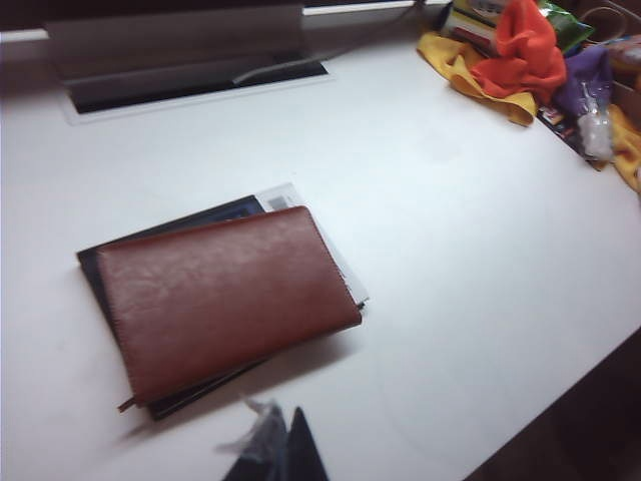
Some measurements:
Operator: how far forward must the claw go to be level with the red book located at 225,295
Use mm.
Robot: 290
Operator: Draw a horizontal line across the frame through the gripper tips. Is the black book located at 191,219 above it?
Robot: yes
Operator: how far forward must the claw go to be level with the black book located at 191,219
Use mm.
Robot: 378
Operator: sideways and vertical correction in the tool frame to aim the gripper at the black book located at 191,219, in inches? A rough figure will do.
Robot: left by 6, down by 5
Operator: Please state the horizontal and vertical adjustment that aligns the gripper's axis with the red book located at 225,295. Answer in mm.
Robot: left by 93, down by 176
